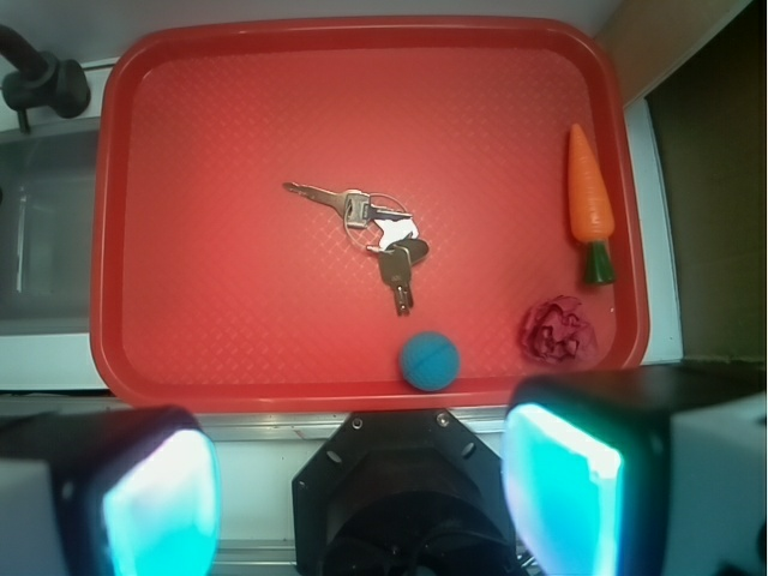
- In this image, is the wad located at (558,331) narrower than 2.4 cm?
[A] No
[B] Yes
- A
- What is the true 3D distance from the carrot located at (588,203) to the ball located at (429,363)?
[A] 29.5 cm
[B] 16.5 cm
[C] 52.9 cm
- B
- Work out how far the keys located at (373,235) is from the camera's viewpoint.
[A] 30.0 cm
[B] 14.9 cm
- A
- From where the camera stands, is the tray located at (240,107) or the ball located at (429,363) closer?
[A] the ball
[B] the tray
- A
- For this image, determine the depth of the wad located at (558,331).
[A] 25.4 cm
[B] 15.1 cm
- A
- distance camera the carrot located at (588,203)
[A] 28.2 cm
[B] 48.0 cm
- A
